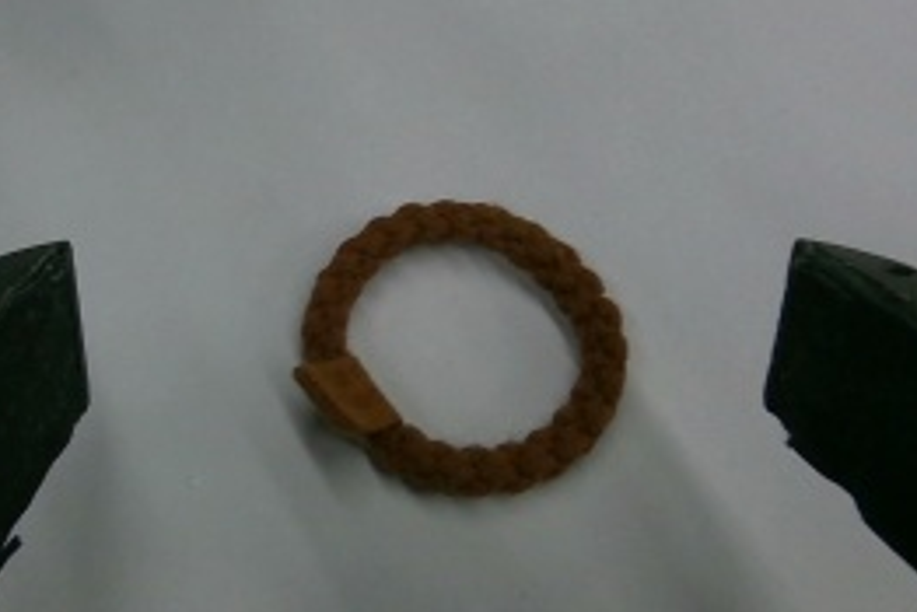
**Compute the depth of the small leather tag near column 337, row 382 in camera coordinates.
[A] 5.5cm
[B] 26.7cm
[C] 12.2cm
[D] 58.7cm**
C

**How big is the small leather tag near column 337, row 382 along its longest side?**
1.4cm

